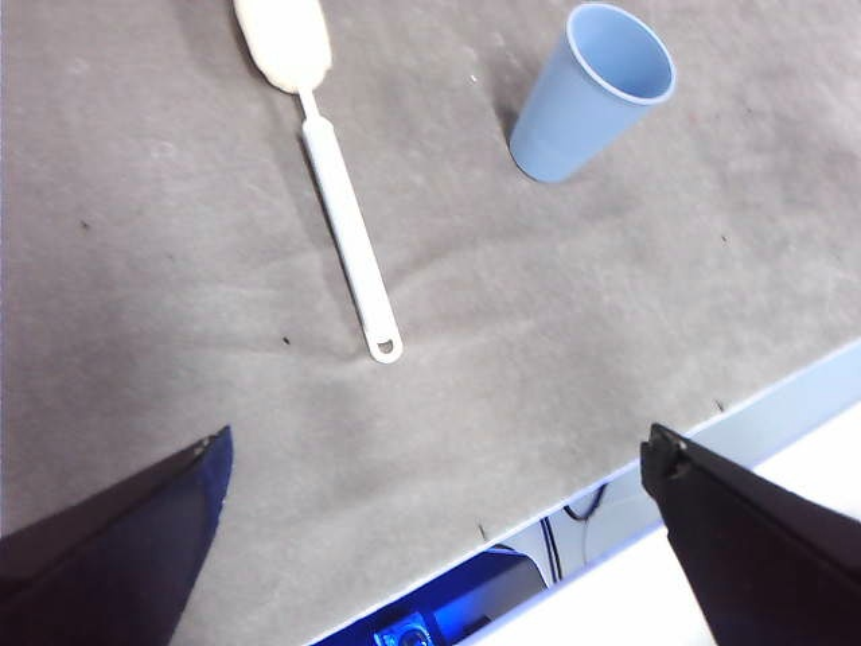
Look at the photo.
Quick one: lateral offset from the jaws to the cup at pixel (x=567, y=115)?
a: right by 8.6 cm
b: left by 8.6 cm
a
Distance the end effector must still advance to draw even with the cup at pixel (x=567, y=115)?
a: 70.5 cm
b: 32.6 cm
b
Per the end effector's camera, does it need to go up or down to point at the cup at pixel (x=567, y=115)?
a: up
b: down
a
